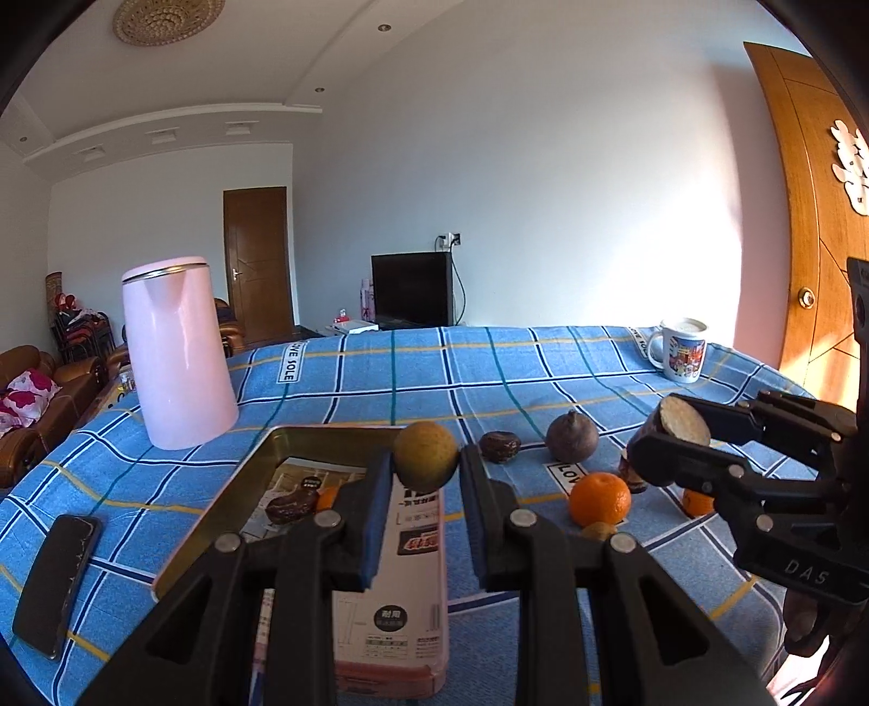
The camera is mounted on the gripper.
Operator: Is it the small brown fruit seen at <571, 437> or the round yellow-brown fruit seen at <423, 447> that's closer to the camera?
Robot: The round yellow-brown fruit, it seems.
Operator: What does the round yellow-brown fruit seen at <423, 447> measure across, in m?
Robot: Around 0.023 meters across.
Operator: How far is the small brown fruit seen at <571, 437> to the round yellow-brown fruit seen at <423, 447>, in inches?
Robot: roughly 8.0 inches
